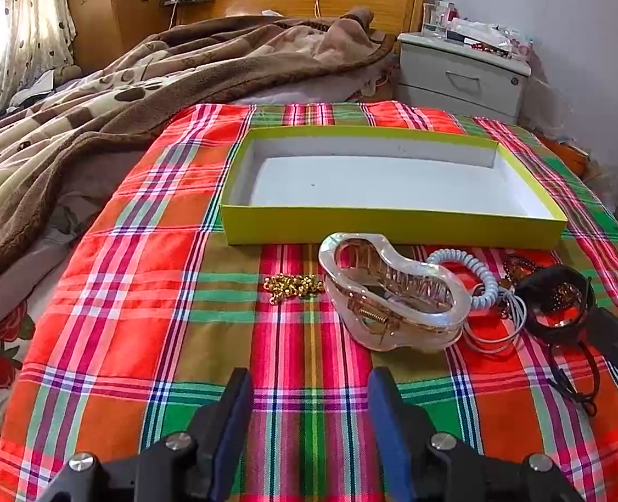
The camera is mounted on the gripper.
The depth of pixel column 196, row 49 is 1122mm.
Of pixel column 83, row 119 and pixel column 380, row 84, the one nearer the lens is pixel column 83, row 119.
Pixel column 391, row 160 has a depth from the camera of 343mm.
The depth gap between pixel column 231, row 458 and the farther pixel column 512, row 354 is 96mm.
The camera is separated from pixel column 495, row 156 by 340mm.
